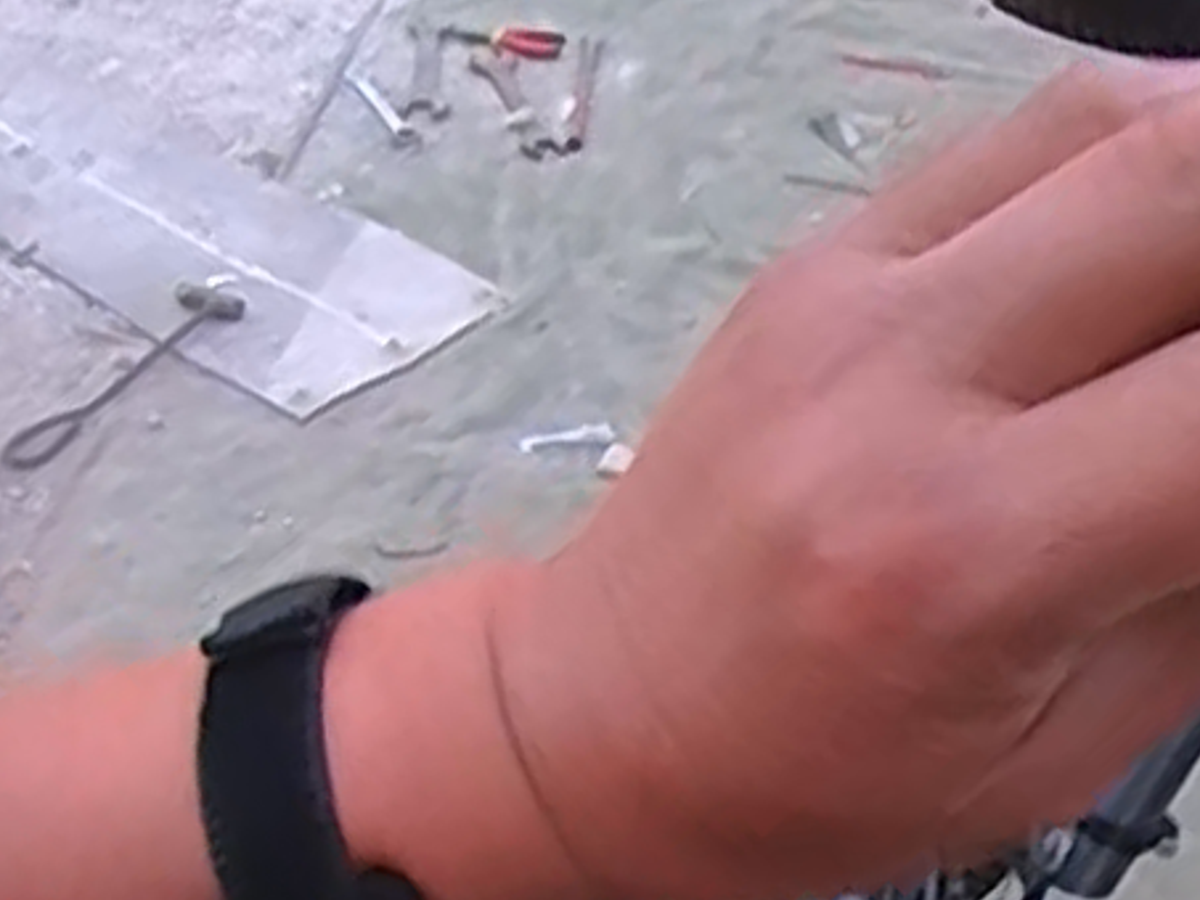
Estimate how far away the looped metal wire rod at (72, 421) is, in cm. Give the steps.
Edge pixels: (1, 461), (234, 287)
Real size ≈ 28.7 cm
Size in the image = √((234 − 1)² + (461 − 287)²) = 291 px
Focal length ≈ 1660 px
Depth = focal length × real size ÷ size in the image = 1660 × 28.7 ÷ 291 = 163.7 cm
